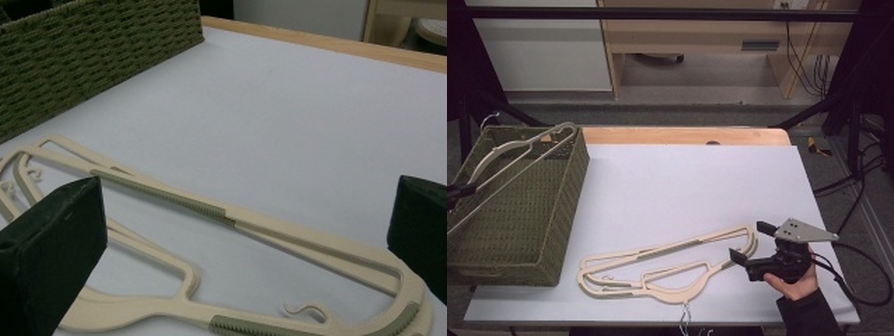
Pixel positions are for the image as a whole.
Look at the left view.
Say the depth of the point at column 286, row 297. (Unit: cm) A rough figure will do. 19
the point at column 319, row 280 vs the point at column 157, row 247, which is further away point at column 157, row 247
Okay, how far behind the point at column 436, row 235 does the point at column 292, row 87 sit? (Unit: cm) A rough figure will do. 31
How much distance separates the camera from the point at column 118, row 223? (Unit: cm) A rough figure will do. 26
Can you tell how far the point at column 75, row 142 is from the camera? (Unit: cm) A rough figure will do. 36
